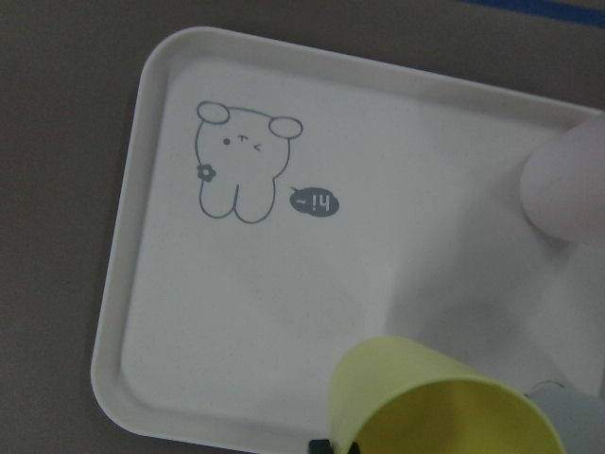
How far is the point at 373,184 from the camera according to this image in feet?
0.831

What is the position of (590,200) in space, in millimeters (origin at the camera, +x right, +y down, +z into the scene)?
(121, -12, 185)

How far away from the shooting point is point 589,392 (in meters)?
0.261

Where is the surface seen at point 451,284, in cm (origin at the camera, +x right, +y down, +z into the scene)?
(8.7, 3.2, 25.7)

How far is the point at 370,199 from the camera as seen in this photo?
253mm

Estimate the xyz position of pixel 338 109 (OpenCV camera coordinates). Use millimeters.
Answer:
(21, -69, 252)

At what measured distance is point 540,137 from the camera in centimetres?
25.8

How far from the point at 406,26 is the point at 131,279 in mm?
214

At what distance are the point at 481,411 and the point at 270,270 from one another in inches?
4.98

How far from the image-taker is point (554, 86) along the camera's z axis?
26.1 cm

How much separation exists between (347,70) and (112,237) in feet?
0.530

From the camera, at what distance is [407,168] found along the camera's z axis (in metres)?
0.254

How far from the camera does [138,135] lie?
0.239 metres

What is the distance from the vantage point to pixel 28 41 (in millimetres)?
242

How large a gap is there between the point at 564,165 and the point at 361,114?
10.7 cm

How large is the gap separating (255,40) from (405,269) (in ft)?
0.501

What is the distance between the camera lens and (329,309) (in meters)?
0.253

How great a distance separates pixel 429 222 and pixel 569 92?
0.381 ft
